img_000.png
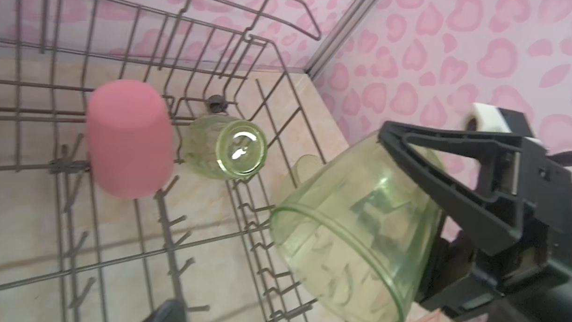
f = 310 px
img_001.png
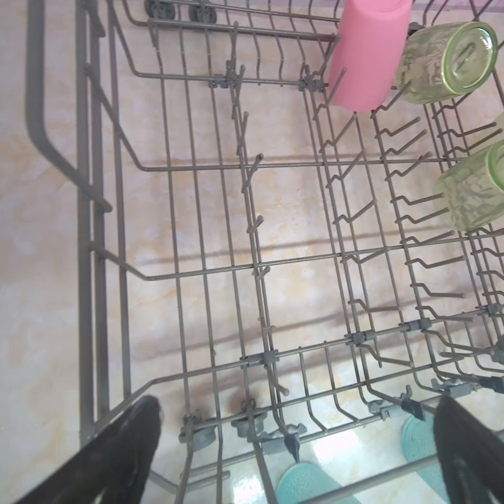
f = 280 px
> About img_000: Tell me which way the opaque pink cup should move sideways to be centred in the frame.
Right
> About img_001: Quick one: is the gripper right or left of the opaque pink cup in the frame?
Left
